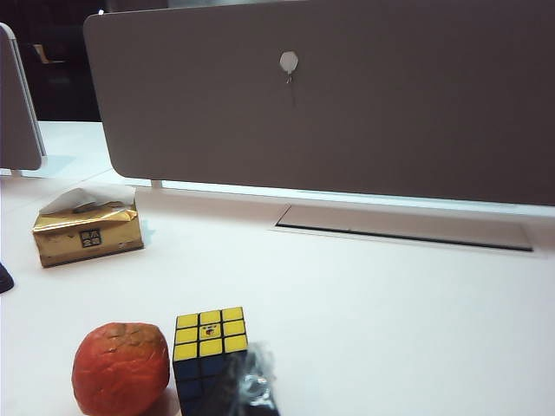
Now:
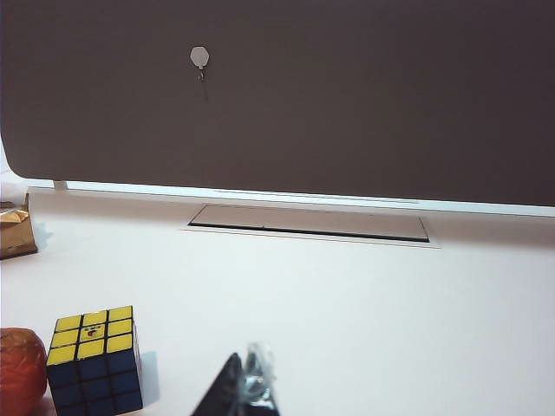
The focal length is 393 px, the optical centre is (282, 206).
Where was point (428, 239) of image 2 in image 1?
[532, 248]
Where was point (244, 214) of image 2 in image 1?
[329, 216]
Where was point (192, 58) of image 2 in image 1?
[281, 64]
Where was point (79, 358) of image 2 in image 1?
[201, 355]
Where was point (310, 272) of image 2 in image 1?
[403, 280]
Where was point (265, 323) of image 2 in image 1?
[362, 330]
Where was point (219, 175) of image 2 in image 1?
[304, 176]
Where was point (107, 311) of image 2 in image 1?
[220, 311]
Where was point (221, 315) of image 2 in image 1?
[317, 319]
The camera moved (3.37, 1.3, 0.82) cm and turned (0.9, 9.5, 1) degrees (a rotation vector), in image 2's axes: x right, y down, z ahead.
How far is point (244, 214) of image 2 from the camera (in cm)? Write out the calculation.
In image 1: (329, 216)
Lens distortion: small
With the camera's turn undone = (329, 216) rotated by (-0.9, -9.5, -1) degrees = (264, 222)
Parallax in x = 264 − 244 = 20 px
Pixels from centre = 264 − 282 = -18 px
Depth = (focal length × move right − pixels from centre × move ahead) ÷ parallax = (393 × 3.37 − (-18) × 0.82) ÷ 20 = (1324.41 − (-14.76)) ÷ 20 = 1339.17 ÷ 20 = 67.0 cm
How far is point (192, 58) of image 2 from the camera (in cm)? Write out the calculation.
In image 1: (281, 64)
Lens distortion: small
With the camera's turn undone = (281, 64) rotated by (-0.9, -9.5, -1) degrees = (213, 70)
Parallax in x = 213 − 192 = 21 px
Pixels from centre = 213 − 282 = -69 px
Depth = (focal length × move right − pixels from centre × move ahead) ÷ parallax = (393 × 3.37 − (-69) × 0.82) ÷ 21 = (1324.41 − (-56.58)) ÷ 21 = 1380.99 ÷ 21 = 65.8 cm
